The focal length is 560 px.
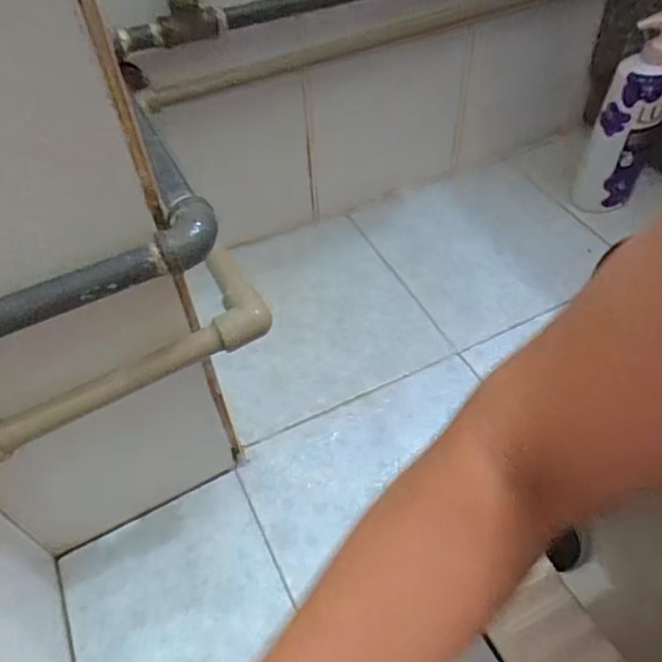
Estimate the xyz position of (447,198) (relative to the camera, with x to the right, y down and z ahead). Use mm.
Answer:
(180, -206, 862)

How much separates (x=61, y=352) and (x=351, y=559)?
0.249 m

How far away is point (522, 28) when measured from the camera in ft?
2.546

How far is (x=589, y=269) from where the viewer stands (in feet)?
2.457

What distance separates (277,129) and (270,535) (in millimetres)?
503

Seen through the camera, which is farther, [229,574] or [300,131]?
[300,131]

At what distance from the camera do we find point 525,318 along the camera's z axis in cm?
71.6

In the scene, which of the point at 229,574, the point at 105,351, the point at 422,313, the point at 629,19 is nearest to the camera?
the point at 105,351

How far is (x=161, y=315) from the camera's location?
0.423 m

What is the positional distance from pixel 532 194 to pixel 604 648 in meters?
0.601

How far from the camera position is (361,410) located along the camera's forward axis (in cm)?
64.6

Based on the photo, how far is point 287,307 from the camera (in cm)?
73.7

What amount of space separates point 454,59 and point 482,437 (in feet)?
2.157

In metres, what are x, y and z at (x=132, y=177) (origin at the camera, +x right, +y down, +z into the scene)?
(-0.117, -0.090, 0.322)

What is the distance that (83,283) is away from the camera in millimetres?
319

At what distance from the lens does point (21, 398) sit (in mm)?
383

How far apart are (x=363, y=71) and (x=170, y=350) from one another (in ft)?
1.577

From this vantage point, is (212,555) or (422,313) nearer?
(212,555)

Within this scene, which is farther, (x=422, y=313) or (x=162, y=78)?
(x=422, y=313)

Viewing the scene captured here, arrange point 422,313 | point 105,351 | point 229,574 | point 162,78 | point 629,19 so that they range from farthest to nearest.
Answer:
point 629,19
point 422,313
point 162,78
point 229,574
point 105,351

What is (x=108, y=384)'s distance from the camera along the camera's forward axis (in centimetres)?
37.7

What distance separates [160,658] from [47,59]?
1.515 ft

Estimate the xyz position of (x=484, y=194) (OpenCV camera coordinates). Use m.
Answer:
(0.238, -0.211, 0.860)
